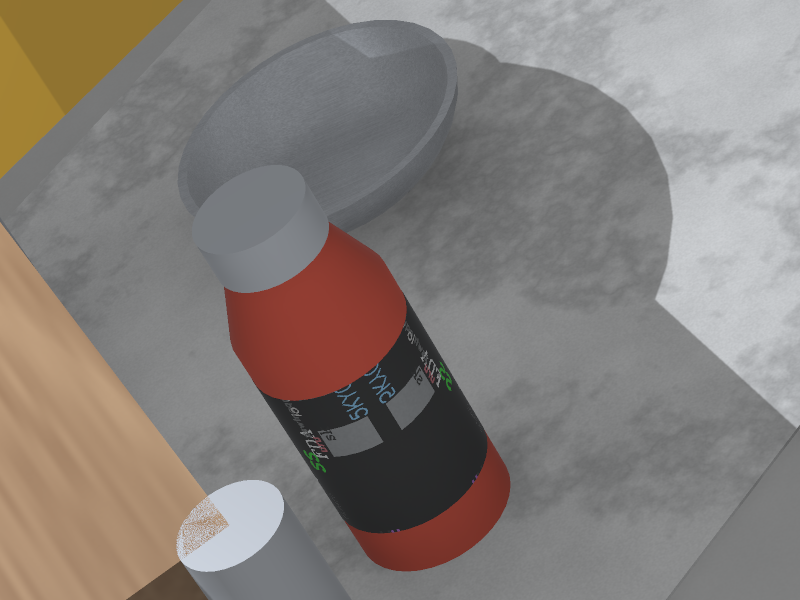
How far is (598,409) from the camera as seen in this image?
81.5 cm

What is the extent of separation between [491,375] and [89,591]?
0.399m

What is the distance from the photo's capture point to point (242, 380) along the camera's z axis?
88.7 cm

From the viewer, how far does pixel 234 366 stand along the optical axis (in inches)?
35.18

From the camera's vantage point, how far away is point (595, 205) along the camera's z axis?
0.876 meters

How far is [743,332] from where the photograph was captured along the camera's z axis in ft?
2.664

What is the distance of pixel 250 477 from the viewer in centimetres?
85.5

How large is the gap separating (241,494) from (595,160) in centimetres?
45.1

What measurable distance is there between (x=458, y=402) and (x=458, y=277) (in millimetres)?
97

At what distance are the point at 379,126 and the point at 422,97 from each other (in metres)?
0.016

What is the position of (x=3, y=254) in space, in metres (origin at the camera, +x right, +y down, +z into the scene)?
(-0.065, -0.007, 0.522)

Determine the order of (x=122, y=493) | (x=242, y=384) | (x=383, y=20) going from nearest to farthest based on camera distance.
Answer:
1. (x=122, y=493)
2. (x=242, y=384)
3. (x=383, y=20)

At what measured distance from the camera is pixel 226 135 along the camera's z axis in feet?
3.112

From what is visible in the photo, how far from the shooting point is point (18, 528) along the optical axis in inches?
18.41

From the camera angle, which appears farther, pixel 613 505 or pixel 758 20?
pixel 758 20

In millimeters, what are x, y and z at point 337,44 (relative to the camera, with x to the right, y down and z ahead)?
(-19, -77, 951)

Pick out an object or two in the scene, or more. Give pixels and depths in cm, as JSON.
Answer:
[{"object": "bottle", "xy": [350, 373], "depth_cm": 75.8}]
